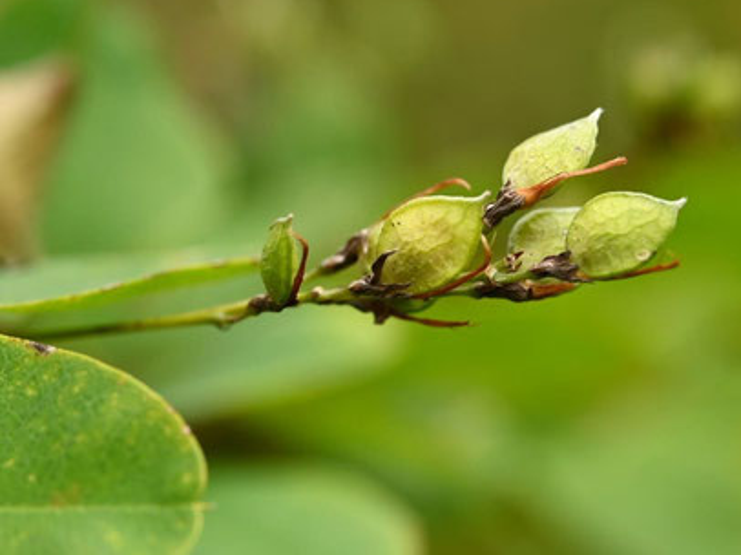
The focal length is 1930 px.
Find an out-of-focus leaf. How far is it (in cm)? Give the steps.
Position in the image: (132, 154)
Opposite edges: (125, 11), (135, 249)
Apparent span = sqrt((135 - 125)^2 + (249 - 11)^2) = 238 px
Physical span ≈ 2.3 cm
Distance = focal length * physical span / apparent span = 1930 * 2.3 / 238 = 18.7 cm
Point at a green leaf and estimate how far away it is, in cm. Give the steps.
Position in the image: (260, 358)
Opposite edges: (106, 355), (398, 344)
Apparent span = sqrt((398 - 106)^2 + (355 - 344)^2) = 292 px
Physical span ≈ 2.4 cm
Distance = focal length * physical span / apparent span = 1930 * 2.4 / 292 = 15.9 cm
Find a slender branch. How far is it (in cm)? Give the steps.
Position in the image: (190, 320)
Opposite edges: (19, 335), (351, 294)
Apparent span = sqrt((351 - 19)^2 + (335 - 294)^2) = 335 px
Physical span ≈ 1.8 cm
Distance = focal length * physical span / apparent span = 1930 * 1.8 / 335 = 10.4 cm
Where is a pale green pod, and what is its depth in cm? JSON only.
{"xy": [619, 232], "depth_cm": 10.0}
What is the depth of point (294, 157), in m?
0.23
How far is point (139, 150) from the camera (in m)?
0.19
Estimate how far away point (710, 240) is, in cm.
20.9
